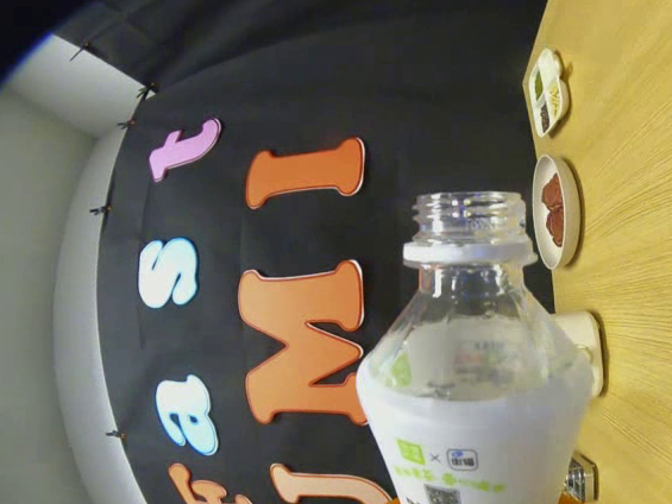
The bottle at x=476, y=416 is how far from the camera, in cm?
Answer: 6.5
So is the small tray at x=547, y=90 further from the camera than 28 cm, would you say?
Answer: yes
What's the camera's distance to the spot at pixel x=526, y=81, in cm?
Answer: 78.9
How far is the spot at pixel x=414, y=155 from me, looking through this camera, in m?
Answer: 0.835
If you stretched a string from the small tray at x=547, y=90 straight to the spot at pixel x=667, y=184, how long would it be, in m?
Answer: 0.433
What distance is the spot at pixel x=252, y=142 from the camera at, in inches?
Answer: 39.7
